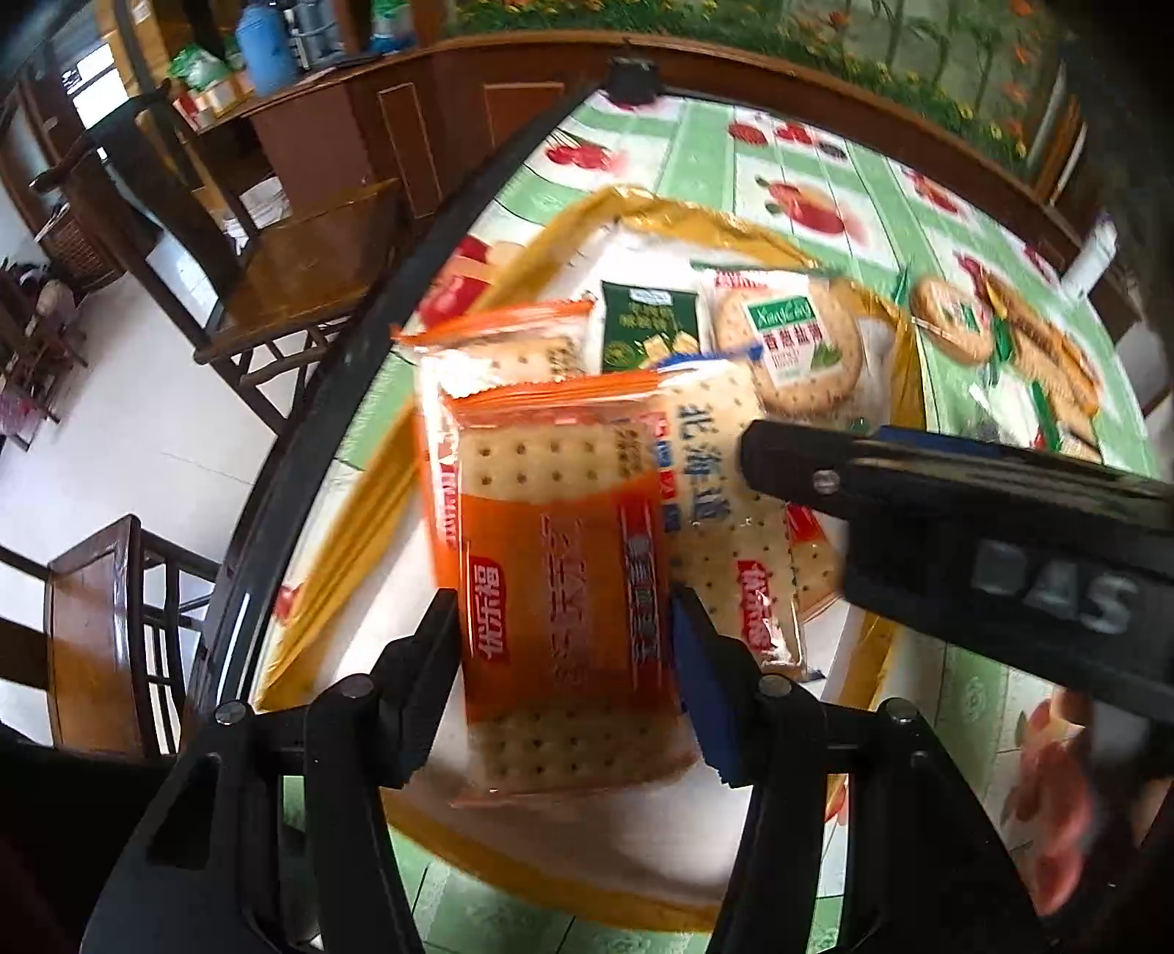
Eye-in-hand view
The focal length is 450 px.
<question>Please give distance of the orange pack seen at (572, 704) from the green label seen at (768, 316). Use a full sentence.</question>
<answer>The real-world distance between the orange pack seen at (572, 704) and the green label seen at (768, 316) is approximately 17 cm.</answer>
